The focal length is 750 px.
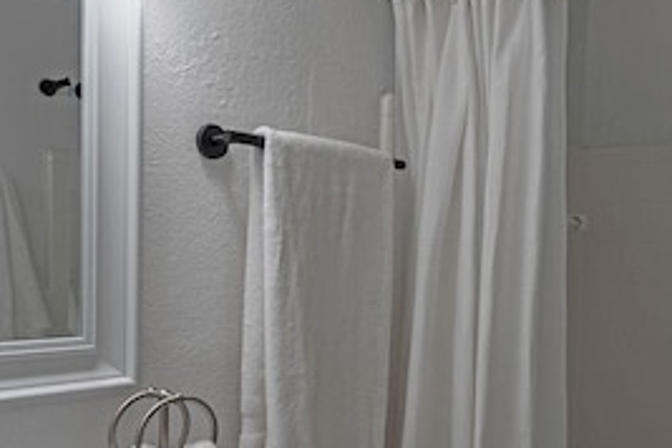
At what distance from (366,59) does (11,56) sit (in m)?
0.73

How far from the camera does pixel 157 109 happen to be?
1.28 m

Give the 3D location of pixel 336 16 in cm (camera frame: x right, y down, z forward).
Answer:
(1, -42, 157)

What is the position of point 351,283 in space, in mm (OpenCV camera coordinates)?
(35, 114, 1430)

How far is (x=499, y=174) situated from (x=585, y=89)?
1.07m

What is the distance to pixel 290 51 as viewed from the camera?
1.48m

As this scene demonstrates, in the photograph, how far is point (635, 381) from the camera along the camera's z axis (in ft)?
6.90

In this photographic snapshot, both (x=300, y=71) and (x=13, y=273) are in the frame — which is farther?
(x=300, y=71)

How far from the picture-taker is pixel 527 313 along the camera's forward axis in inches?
55.0

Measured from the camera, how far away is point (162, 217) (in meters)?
1.28

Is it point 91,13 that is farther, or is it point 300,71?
point 300,71

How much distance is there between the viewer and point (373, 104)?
64.6 inches

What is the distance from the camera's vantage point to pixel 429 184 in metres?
1.53

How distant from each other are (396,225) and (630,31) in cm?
113

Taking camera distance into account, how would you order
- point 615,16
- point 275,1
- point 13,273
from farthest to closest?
point 615,16 → point 275,1 → point 13,273

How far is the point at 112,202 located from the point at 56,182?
0.27 feet

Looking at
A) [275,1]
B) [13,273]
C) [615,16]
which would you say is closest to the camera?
[13,273]

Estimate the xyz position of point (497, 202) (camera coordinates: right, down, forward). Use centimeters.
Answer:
(32, -4, 143)

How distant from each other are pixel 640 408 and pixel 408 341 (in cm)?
95

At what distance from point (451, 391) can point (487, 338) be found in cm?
16

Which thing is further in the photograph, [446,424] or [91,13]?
[446,424]

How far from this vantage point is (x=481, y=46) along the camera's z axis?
58.5 inches

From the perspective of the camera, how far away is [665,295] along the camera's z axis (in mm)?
2060
